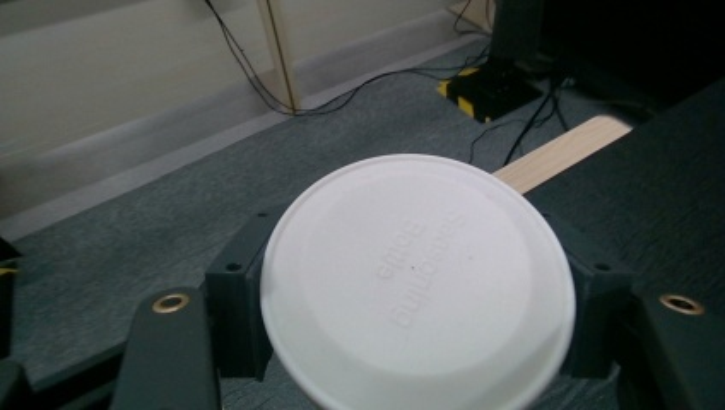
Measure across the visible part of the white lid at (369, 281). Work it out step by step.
True size ≈ 6.4 cm
Opposite edges: (260, 281), (571, 281)
Size in the image = 571 − 260 = 311 px
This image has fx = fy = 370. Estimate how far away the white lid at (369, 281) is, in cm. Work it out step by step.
Depth = focal length × true size / size in the image = 370 × 6.4 / 311 = 7.6 cm
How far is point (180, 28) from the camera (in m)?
1.265
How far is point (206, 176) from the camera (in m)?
1.527
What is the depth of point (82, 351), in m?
1.091
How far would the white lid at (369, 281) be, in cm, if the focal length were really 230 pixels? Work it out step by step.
Depth = focal length × true size / size in the image = 230 × 6.4 / 311 = 4.7 cm
